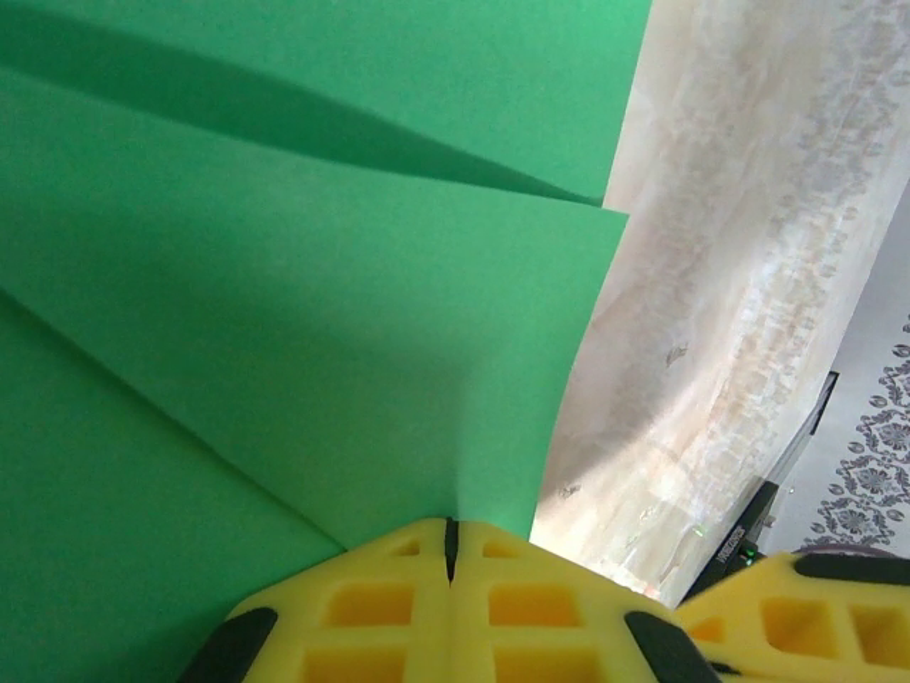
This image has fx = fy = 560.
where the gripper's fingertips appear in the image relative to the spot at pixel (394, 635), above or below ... above
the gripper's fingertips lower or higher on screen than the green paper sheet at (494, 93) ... lower
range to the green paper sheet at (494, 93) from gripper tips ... 3 inches
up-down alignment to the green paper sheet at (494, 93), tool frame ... up by 3 inches
